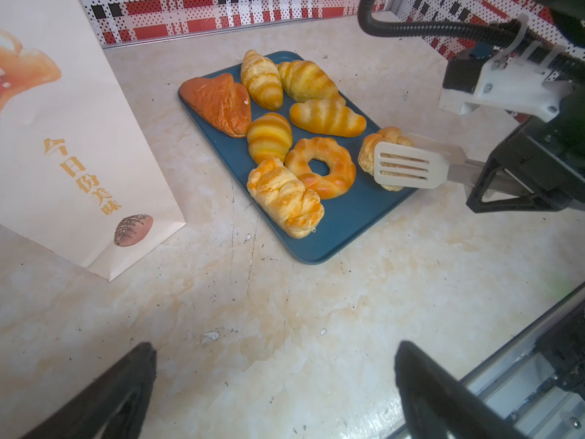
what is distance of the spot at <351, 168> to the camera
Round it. Depth: 15 inches.
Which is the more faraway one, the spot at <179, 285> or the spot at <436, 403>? The spot at <179, 285> is more distant.
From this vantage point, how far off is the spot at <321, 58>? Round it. Around 22 inches.
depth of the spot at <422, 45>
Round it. Approximately 25 inches.
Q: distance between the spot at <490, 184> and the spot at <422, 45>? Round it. 22 inches
